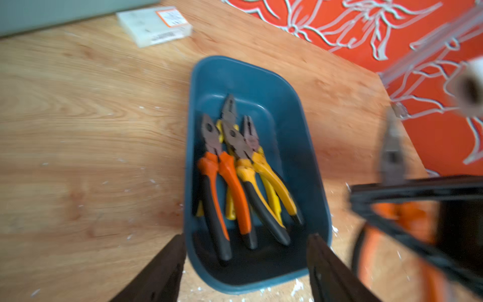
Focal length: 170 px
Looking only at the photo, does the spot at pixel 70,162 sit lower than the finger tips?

No.

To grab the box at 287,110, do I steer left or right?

Right.

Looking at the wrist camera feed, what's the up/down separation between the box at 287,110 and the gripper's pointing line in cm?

Up 1.4 cm.

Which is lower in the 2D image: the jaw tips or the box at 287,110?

The jaw tips.

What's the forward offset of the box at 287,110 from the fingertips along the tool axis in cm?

20.4 cm.

